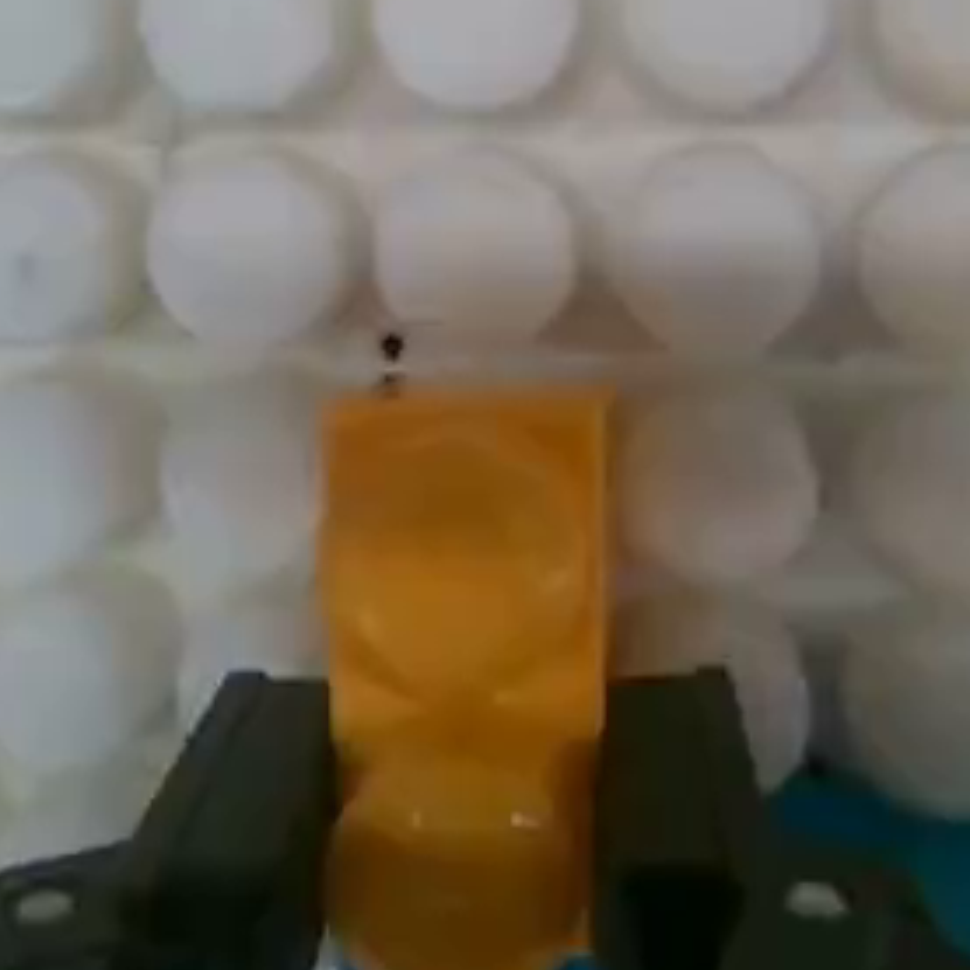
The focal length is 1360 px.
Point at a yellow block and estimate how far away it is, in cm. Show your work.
Position in the image: (456, 663)
Opposite edges: (330, 698), (604, 698)
Apparent size = 604 − 330 = 274 px
Actual size ≈ 2.6 cm
Distance from the camera = focal length × actual size ÷ apparent size = 1360 × 2.6 ÷ 274 = 12.9 cm
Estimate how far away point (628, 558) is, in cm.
18.5
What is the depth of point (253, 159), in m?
0.180
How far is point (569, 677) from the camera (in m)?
0.128
